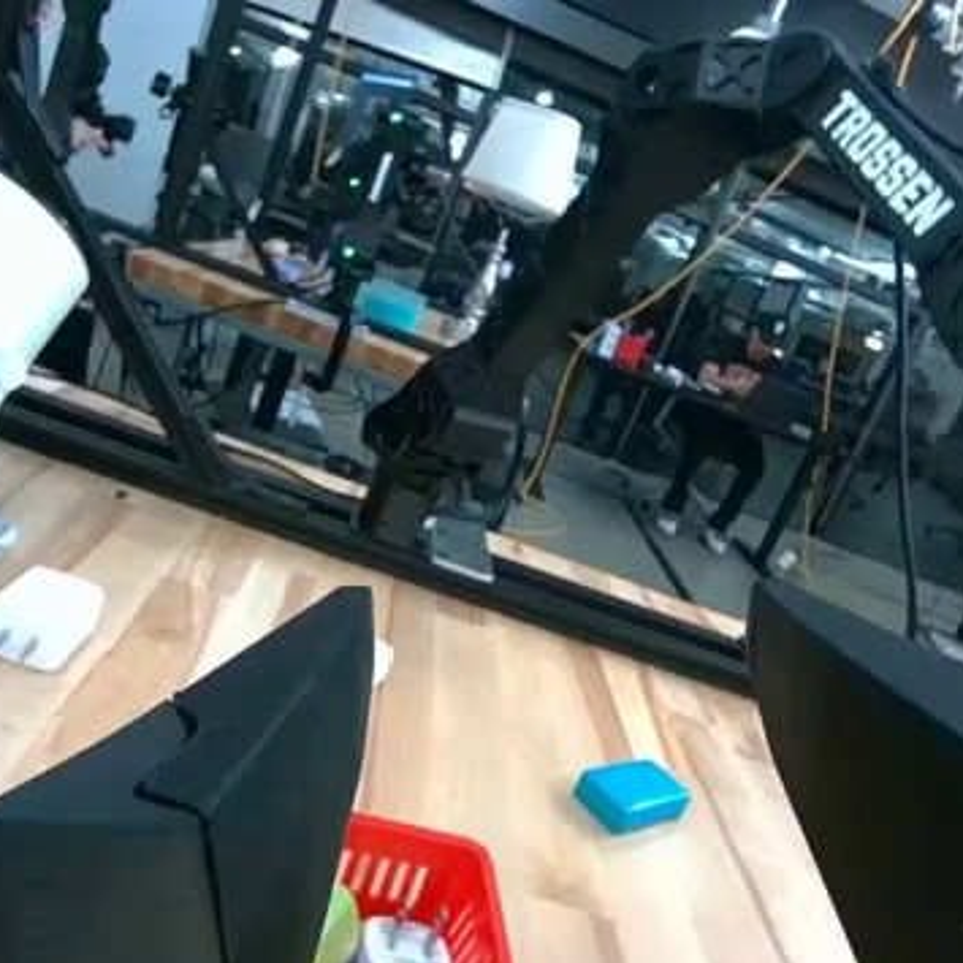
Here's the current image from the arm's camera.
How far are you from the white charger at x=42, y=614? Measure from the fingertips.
roughly 14.5 in

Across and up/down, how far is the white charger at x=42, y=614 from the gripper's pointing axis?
left by 8.7 in, then down by 5.7 in

